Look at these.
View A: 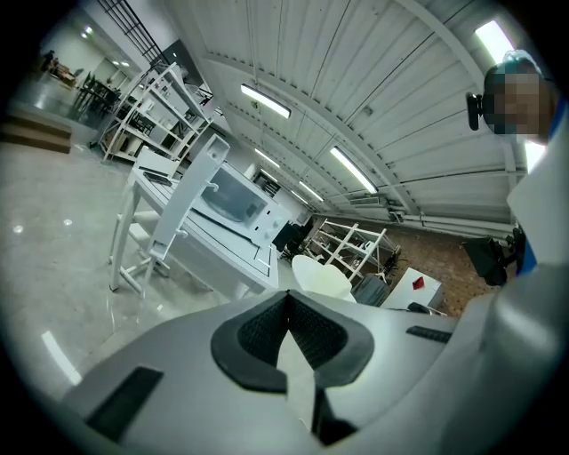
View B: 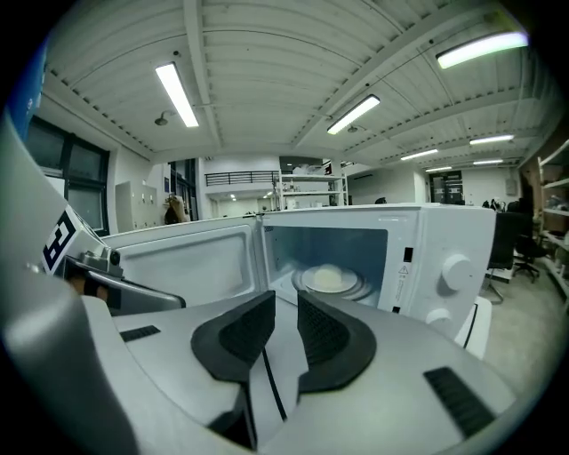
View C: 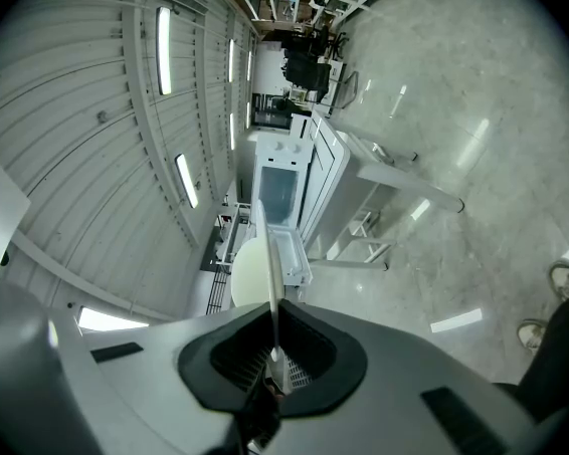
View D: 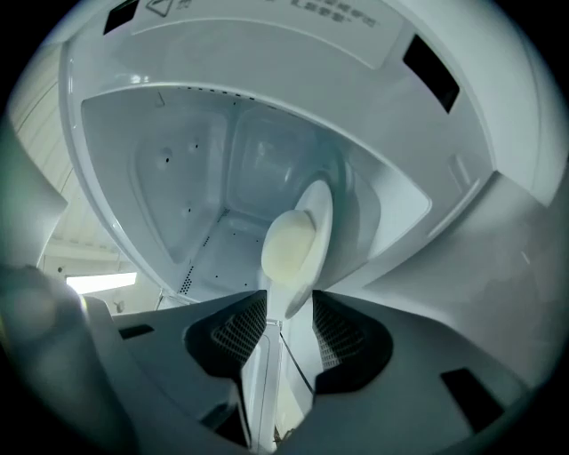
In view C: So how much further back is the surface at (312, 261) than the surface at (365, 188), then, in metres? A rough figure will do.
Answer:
0.4 metres
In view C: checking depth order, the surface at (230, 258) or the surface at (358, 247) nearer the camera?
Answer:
The surface at (358, 247)
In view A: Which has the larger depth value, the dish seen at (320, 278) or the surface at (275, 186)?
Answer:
The surface at (275, 186)
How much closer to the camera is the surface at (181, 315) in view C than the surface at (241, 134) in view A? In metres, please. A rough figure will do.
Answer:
1.1 metres
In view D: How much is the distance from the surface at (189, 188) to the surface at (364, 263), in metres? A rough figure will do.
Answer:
0.3 metres
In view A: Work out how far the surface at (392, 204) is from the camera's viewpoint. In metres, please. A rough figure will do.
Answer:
2.7 metres
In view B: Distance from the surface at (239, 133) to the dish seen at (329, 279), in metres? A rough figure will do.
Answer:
3.4 metres
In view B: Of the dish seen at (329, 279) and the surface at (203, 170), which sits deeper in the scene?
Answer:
The surface at (203, 170)
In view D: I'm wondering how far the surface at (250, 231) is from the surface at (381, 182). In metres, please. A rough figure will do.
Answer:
0.3 metres
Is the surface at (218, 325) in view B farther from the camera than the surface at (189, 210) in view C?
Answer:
No
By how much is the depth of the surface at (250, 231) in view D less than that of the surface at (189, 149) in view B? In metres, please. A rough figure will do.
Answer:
2.4 metres
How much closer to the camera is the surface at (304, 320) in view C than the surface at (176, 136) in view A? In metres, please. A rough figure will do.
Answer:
2.5 metres
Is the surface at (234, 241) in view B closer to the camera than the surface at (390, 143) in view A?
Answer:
Yes
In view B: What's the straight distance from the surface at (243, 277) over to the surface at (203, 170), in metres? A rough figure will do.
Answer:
4.9 metres
